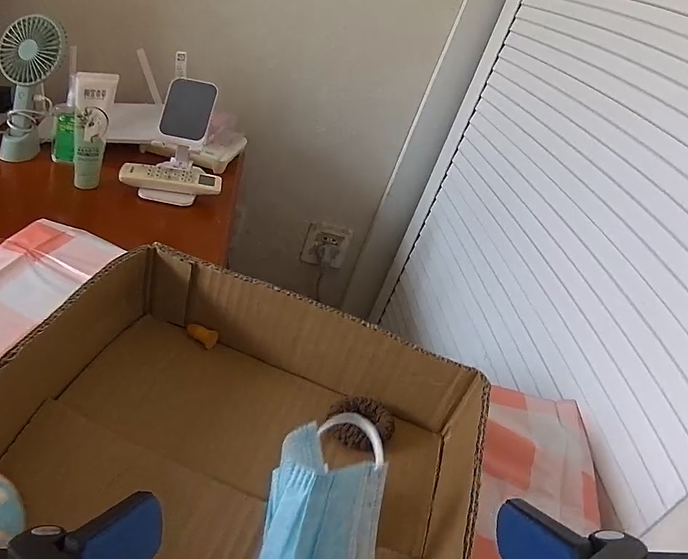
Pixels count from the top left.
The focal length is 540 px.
**Depth order question: does the point at (431,57) come after the point at (673,447) going away from the camera?
[a] No [b] Yes**
[b]

**Distance from camera to the point at (623,27) minus distance to the point at (604,445): what is it?
[a] 14.4 cm [b] 7.6 cm [c] 27.3 cm [d] 51.6 cm**
[b]

**How far is the point at (673,447) away from the point at (431,57)?
[a] 73.9 cm [b] 159.9 cm [c] 34.1 cm**
[a]

**Is the point at (506,222) less than 130 cm away from where the picture was taken?
[a] Yes [b] No**
[a]

**How far does the camera sit from the point at (5,25)?
[a] 680.3 cm [b] 153.0 cm [c] 322.7 cm [d] 72.6 cm**
[d]

**What's the camera's distance to the point at (115,118)?
[a] 38.1 cm [b] 76.6 cm [c] 108.5 cm [d] 54.0 cm**
[b]

**Please determine how far apart the point at (604,445) and the point at (623,27) are.
[a] 64.6 cm [b] 22.3 cm [c] 45.3 cm [d] 31.8 cm**
[c]

